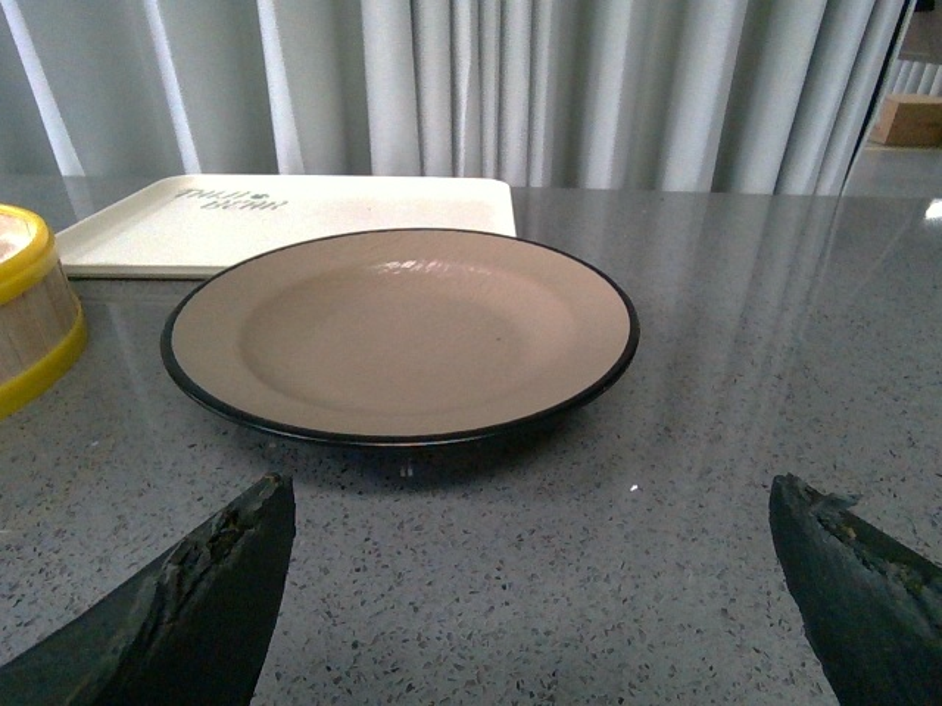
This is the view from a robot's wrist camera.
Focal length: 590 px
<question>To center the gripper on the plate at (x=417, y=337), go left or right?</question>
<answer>Left</answer>
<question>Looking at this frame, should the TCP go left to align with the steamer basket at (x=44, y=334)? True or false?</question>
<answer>True</answer>
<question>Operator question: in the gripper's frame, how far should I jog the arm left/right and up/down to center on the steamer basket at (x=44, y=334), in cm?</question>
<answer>Left by 23.7 centimeters, down by 7.4 centimeters</answer>
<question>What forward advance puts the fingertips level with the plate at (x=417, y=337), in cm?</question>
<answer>21.3 centimeters</answer>
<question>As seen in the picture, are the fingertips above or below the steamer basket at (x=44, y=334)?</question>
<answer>Below</answer>
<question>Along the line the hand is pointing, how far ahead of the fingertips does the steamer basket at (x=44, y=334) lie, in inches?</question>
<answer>7.8 inches</answer>
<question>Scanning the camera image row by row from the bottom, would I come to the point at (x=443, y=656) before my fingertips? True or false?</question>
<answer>True</answer>
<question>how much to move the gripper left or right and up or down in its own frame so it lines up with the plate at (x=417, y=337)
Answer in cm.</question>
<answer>Left by 3.9 centimeters, down by 8.3 centimeters</answer>
